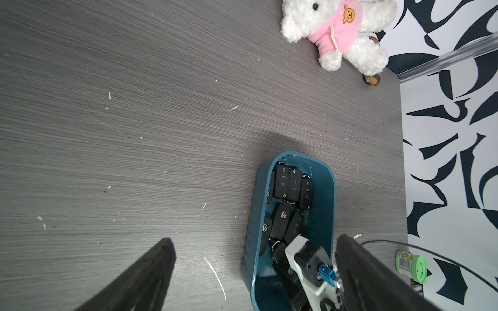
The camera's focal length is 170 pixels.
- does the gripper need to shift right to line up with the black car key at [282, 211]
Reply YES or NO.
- YES
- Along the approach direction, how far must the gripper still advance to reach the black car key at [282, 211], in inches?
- 7.4 in
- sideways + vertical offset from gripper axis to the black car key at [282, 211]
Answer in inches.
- right: 2.3 in; down: 6.3 in
